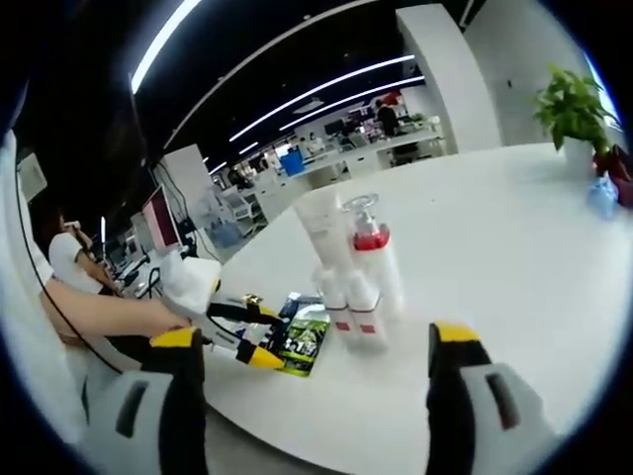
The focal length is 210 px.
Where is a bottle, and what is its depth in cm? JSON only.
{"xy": [372, 242], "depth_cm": 20.9}
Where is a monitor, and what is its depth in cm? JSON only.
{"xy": [156, 212], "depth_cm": 63.0}
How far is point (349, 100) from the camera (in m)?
4.479
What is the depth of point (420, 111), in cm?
403.2
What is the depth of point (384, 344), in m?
0.212
